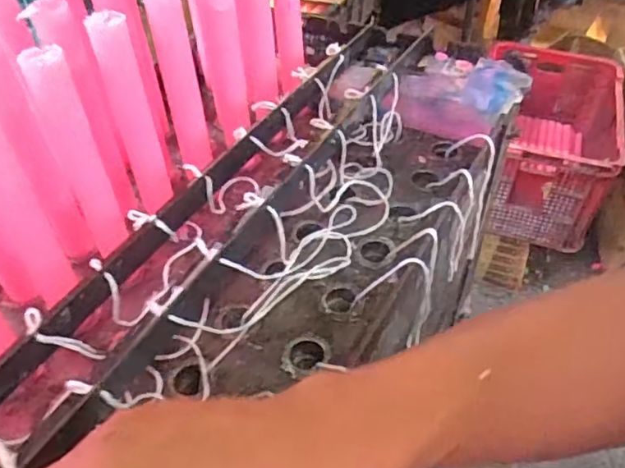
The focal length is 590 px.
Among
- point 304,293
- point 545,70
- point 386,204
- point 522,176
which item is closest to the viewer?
point 304,293

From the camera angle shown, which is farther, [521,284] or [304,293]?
[521,284]

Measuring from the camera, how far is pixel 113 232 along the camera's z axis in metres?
0.408

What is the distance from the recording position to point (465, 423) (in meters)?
0.253

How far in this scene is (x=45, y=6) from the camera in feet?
1.207

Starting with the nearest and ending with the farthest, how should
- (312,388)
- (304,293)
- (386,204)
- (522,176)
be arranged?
(312,388)
(304,293)
(386,204)
(522,176)

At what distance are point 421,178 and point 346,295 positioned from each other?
147 millimetres

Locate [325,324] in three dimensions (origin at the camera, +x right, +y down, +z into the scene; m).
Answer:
(0.009, 0.062, 0.401)

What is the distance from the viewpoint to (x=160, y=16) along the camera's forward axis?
387 millimetres

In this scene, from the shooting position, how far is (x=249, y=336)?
1.290ft

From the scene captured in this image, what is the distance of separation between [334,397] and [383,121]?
34.8 centimetres

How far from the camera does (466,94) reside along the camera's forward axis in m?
0.508

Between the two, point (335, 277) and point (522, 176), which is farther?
point (522, 176)

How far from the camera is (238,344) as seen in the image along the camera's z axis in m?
0.390

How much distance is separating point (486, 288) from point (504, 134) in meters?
1.385

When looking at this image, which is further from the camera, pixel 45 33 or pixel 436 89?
pixel 436 89

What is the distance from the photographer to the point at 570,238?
5.039ft

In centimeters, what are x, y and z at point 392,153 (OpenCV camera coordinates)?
(7.3, -7.3, 53.6)

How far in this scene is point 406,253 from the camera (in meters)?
0.433

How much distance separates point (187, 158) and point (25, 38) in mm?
140

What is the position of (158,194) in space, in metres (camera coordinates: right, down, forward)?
(-0.118, -0.031, 0.451)

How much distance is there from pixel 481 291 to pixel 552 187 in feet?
1.554

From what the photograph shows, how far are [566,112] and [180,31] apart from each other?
1.655m
